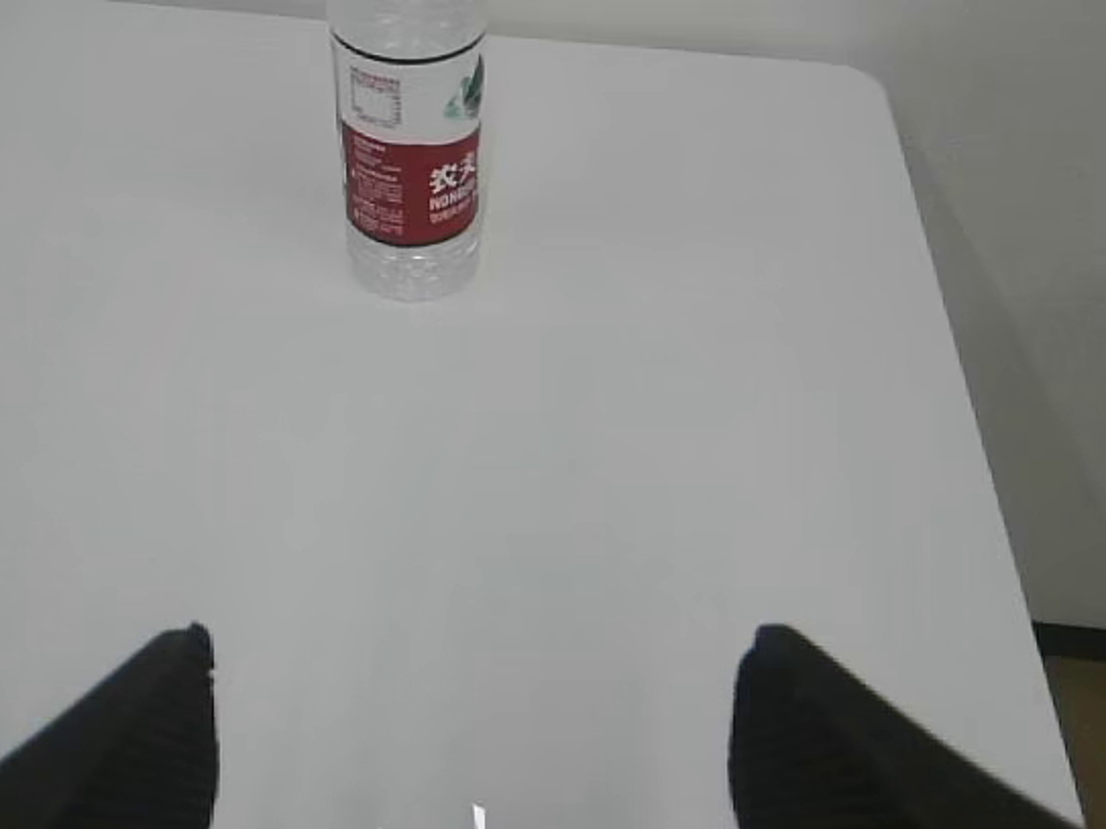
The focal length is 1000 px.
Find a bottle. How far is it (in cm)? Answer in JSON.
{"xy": [408, 56], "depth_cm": 38.0}
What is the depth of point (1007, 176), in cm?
68.6
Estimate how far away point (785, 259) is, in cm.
50.4
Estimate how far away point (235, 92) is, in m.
0.569
